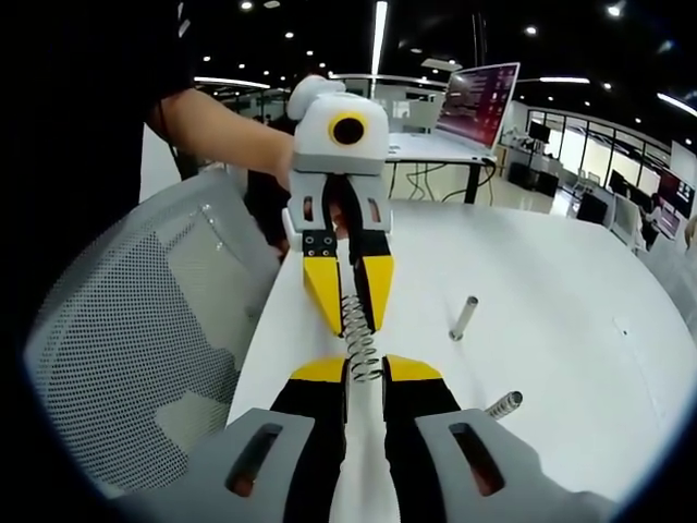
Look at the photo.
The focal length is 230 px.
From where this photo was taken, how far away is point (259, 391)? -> 17.3 centimeters
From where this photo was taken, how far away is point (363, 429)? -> 15.1 centimeters
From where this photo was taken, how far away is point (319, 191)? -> 17.3 centimeters
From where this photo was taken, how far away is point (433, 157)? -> 40.3 centimeters
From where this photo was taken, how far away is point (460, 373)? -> 19.3 centimeters
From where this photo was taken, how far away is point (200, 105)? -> 21.5 centimeters
